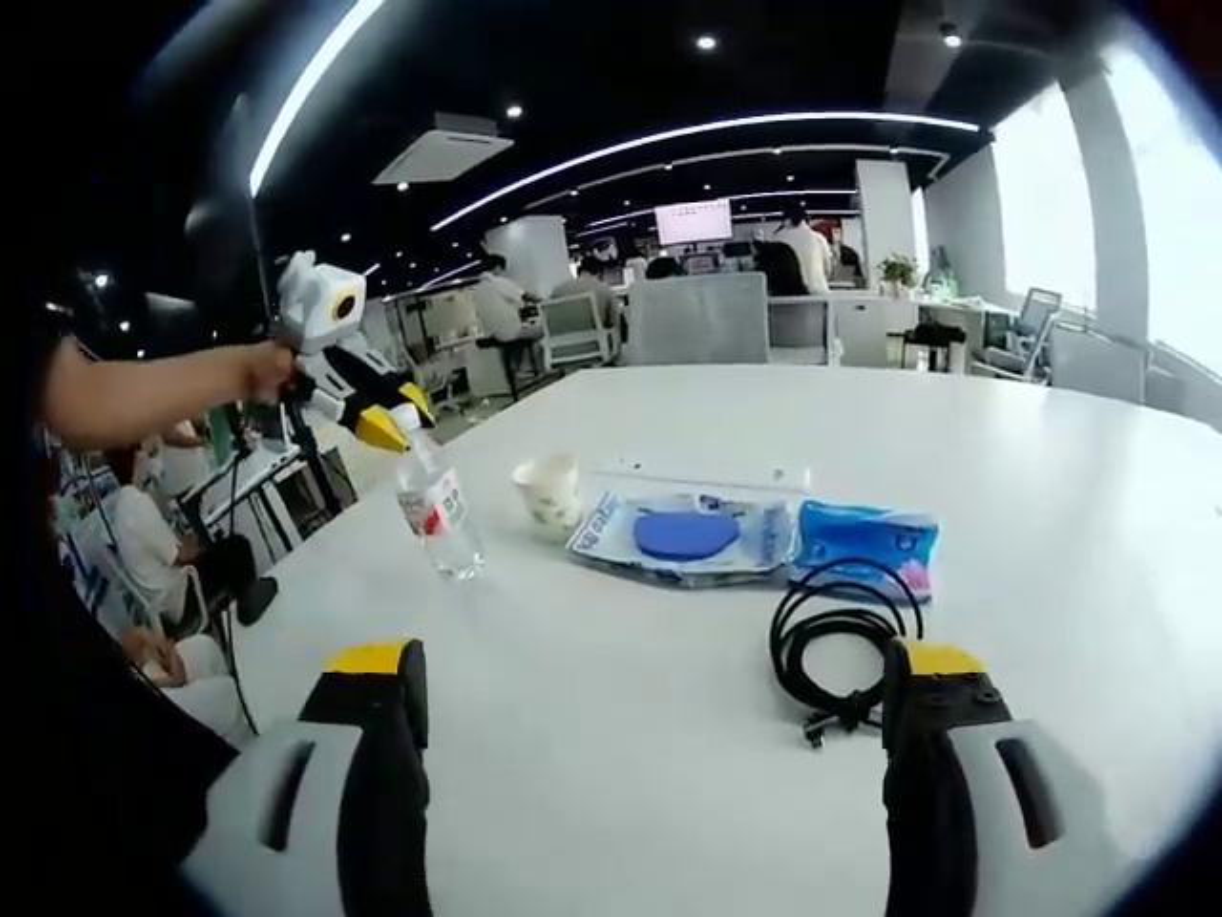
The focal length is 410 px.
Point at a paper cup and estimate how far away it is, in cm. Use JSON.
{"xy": [547, 490], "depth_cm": 43.0}
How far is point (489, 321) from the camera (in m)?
3.58
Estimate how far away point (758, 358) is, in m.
1.14
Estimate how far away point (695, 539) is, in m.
0.40
